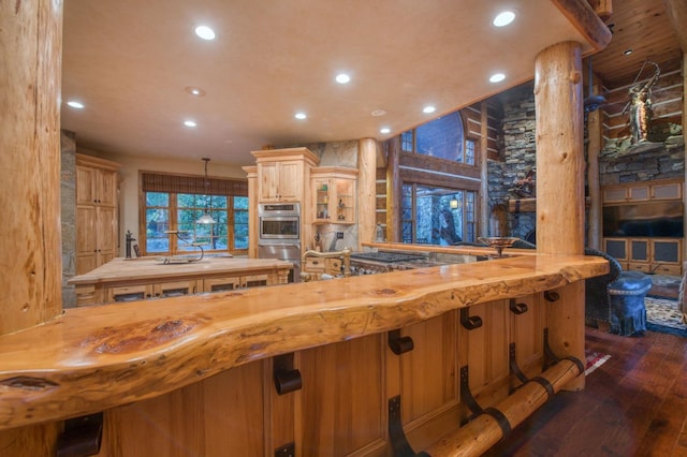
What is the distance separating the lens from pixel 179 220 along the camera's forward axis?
6.37m

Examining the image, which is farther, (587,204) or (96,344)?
(587,204)

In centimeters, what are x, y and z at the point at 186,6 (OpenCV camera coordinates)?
(-105, -148, 187)

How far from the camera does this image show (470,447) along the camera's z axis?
1.13m

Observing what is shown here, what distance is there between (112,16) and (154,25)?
0.25 metres

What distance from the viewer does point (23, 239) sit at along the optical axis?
1.90ft

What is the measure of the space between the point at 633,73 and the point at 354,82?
695cm

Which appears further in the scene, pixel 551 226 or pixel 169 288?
pixel 169 288

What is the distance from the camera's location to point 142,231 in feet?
19.4

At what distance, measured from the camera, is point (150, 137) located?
4.76m

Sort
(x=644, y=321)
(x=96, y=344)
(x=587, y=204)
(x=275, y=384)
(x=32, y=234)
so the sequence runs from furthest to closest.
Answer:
(x=587, y=204), (x=644, y=321), (x=275, y=384), (x=32, y=234), (x=96, y=344)

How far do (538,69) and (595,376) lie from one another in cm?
246

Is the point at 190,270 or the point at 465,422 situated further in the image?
the point at 190,270

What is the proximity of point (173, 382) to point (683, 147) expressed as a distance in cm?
828

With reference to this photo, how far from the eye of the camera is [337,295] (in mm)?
812

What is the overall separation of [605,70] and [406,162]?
14.6ft

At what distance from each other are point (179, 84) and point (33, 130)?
2.83m

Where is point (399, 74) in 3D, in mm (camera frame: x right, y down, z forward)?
(547, -1495, 2727)

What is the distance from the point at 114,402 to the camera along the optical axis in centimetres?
45

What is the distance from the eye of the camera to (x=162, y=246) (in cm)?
619

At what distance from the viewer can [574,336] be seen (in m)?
1.92

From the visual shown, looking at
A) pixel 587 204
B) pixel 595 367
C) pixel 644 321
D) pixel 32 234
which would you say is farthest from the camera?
pixel 587 204

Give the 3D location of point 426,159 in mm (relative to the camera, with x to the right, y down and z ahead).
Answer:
(2040, -1698, 6891)
